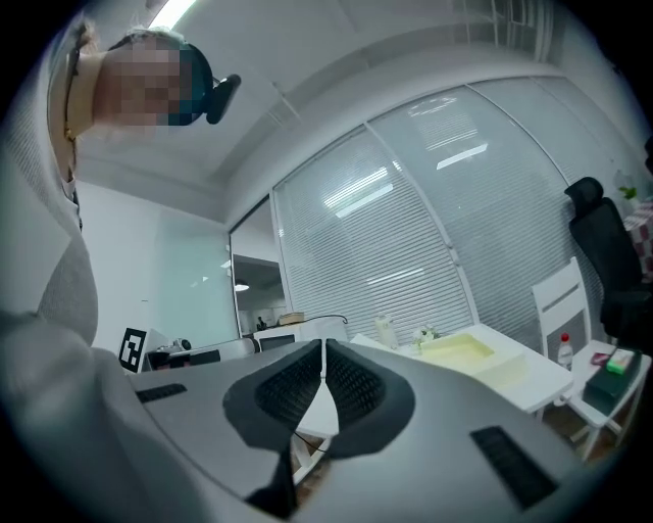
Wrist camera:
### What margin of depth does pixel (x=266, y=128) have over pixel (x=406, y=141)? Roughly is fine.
approximately 76 cm

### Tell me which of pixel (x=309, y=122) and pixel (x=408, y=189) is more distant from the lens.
pixel (x=309, y=122)

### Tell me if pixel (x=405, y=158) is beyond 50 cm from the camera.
yes

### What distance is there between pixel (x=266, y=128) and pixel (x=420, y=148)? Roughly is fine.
approximately 193 cm

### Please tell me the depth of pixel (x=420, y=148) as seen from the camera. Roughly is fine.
approximately 78 cm

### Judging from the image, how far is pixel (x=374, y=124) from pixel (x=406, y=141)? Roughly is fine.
approximately 36 cm

